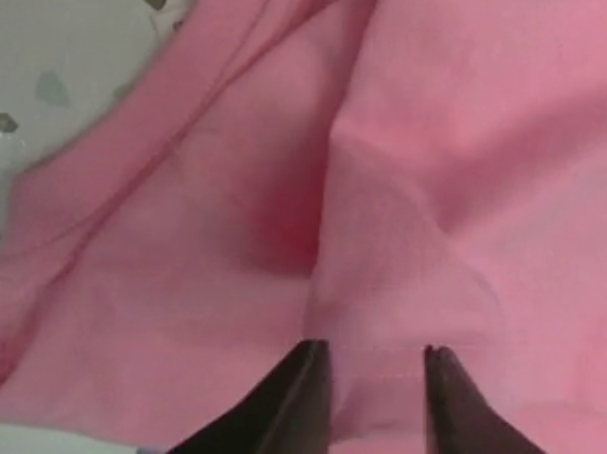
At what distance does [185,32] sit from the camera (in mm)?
207

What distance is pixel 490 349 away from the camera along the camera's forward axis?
0.216m

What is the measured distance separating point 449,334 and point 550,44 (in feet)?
0.278

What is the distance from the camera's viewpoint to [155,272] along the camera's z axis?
22.5cm

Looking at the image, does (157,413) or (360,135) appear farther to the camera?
(157,413)

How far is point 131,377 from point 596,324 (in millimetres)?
143

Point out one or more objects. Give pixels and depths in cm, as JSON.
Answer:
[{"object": "pink t-shirt", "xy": [604, 106], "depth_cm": 21.3}]

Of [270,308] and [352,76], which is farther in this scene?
[270,308]

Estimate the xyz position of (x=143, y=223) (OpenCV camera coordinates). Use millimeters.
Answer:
(-43, -1, 220)

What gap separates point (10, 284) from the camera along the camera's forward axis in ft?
0.702

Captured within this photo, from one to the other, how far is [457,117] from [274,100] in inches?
1.97

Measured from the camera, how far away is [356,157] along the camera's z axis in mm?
198

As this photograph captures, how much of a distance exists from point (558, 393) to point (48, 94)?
0.174 meters

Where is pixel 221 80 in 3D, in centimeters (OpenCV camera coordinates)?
(-2.1, -3.9, 21.3)

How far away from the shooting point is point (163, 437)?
240mm

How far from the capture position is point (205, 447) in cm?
9.6

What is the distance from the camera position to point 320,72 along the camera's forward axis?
0.696 ft
